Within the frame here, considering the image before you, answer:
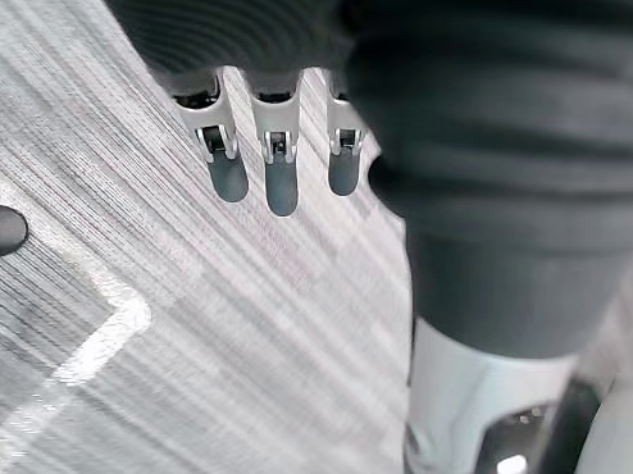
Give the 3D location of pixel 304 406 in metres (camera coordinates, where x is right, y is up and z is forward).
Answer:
(-0.021, -0.291, 0.644)

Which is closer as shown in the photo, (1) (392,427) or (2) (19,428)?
(2) (19,428)

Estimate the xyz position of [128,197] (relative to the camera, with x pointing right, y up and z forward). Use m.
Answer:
(-0.248, 0.051, 0.503)

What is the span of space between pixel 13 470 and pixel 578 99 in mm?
601

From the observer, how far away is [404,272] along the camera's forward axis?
2.639ft

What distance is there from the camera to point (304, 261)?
2.156ft

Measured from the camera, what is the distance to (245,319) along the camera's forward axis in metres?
0.589

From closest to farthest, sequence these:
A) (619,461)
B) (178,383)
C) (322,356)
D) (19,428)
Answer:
1. (19,428)
2. (178,383)
3. (322,356)
4. (619,461)

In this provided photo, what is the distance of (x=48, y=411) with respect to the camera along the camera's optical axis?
438mm

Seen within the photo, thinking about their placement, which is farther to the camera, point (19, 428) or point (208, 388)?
point (208, 388)

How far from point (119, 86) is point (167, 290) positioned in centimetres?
27.3

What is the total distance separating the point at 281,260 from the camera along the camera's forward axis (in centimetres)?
63.2

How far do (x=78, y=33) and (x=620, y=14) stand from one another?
59.1cm

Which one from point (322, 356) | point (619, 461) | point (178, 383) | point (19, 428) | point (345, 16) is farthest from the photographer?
point (619, 461)

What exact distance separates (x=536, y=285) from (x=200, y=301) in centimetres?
54.1

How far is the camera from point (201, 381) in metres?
0.544

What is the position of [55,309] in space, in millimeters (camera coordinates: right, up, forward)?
(-315, -87, 449)

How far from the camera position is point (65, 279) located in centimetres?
45.8

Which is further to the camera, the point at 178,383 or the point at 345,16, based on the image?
the point at 178,383

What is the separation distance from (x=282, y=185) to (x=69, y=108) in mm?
439

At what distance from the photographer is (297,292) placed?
64.7 centimetres

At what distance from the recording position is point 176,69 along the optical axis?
9.0 centimetres

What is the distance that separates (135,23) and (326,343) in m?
0.646
